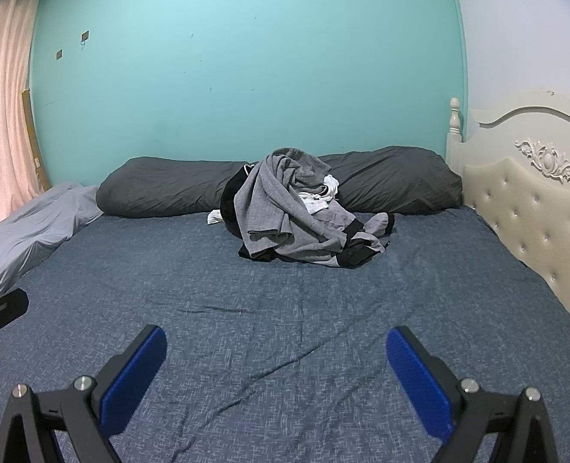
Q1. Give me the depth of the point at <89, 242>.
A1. 938 mm

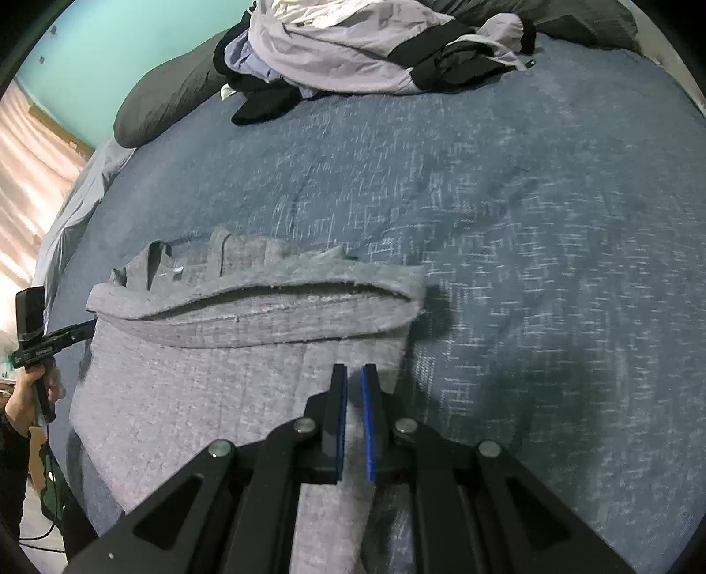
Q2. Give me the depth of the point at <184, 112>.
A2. 576 mm

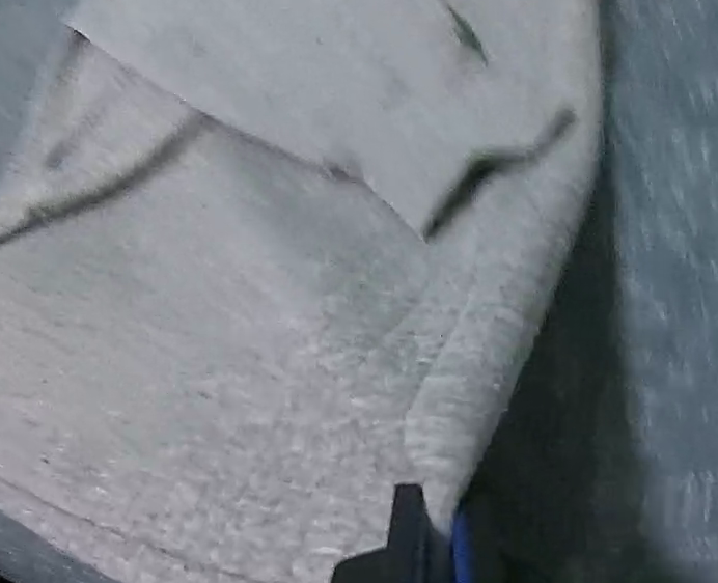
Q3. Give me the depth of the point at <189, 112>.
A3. 388 mm

